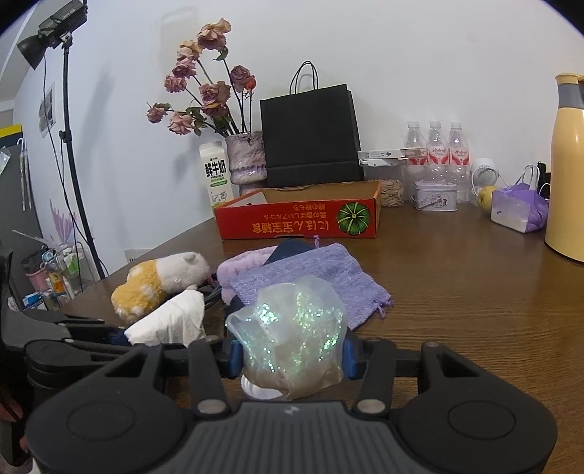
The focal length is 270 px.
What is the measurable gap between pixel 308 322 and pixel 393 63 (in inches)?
30.49

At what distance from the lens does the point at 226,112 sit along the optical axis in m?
0.628

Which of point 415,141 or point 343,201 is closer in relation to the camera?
point 343,201

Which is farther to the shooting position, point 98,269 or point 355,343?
point 98,269

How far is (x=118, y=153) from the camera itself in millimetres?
1021

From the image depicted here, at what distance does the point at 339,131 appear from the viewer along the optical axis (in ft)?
1.962

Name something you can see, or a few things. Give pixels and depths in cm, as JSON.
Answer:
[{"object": "glittery translucent bag", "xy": [292, 328], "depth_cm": 11.2}]

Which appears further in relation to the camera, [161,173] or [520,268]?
[161,173]

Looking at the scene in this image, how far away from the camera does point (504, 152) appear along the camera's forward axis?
54.1cm

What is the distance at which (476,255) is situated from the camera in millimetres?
336

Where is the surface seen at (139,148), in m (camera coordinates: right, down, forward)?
(-0.664, -0.497, 0.970)

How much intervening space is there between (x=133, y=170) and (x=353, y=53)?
3.317ft

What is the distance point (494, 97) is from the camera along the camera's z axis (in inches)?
19.11

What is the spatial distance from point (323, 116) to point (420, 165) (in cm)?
27.7

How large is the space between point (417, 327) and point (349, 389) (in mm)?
101

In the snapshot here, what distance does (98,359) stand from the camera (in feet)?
0.429

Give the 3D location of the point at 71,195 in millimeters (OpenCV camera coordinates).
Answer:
(-1404, -430, 1260)

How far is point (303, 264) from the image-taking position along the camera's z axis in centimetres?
26.7
